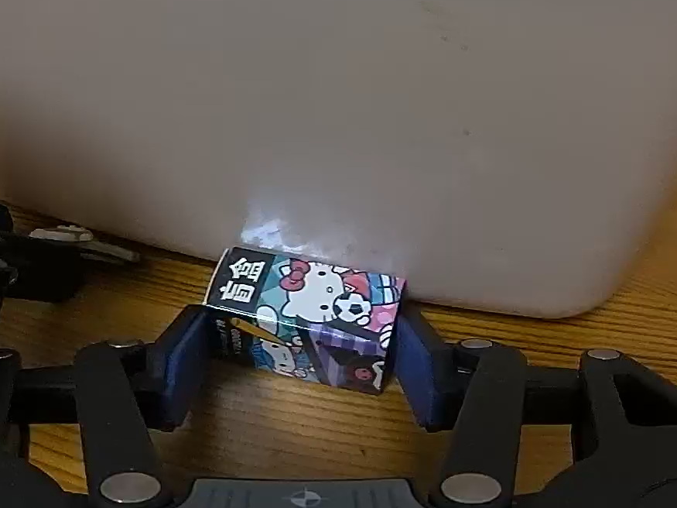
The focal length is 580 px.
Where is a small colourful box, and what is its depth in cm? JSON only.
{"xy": [290, 314], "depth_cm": 13.1}
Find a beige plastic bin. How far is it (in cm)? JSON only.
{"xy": [453, 66], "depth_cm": 11.0}
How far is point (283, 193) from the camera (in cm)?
14.7
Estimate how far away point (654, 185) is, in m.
0.123
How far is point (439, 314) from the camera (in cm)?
17.6
